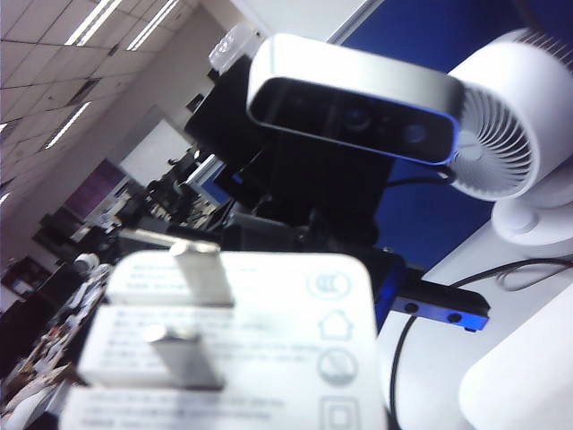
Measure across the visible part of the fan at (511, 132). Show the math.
Real size: about 28.9 cm
Edges: (511, 32), (511, 241)
Size in pixels = 241 - 32 = 209 px
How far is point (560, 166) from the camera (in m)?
0.573
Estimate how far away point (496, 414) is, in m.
0.449
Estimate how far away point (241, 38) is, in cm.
170.7
